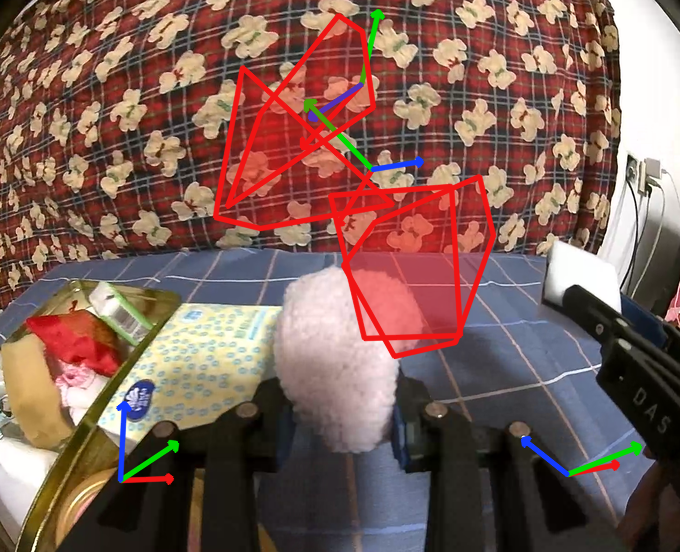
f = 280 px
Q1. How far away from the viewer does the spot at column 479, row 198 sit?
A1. about 16.5 inches

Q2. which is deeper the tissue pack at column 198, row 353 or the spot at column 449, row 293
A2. the spot at column 449, row 293

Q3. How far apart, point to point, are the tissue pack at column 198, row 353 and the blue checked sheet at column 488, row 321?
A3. about 11.1 inches

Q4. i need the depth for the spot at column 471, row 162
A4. about 15.4 inches

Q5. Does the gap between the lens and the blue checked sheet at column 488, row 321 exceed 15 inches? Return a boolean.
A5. false

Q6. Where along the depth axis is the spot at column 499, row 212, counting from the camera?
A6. about 16.9 inches

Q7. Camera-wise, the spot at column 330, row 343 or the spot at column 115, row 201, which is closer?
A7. the spot at column 330, row 343

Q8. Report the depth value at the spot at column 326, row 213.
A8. about 16.5 inches

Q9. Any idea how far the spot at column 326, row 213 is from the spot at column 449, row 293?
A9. about 8.4 inches

